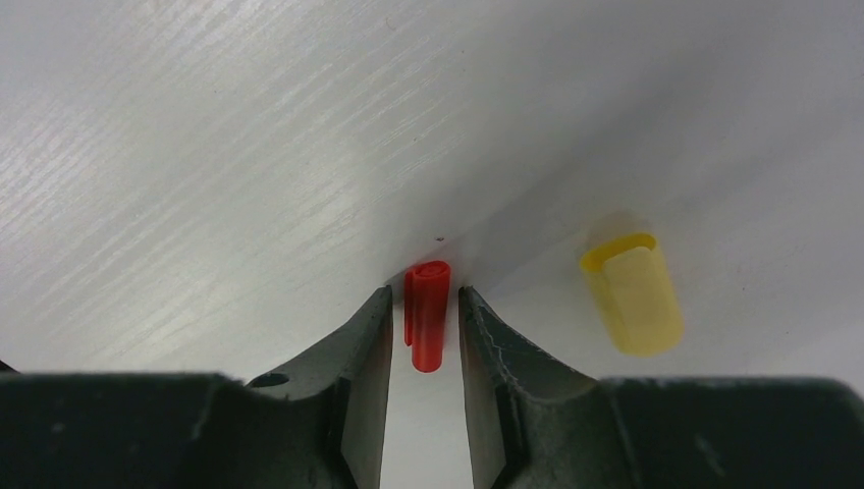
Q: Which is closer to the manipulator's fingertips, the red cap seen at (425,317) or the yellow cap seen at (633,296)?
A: red cap
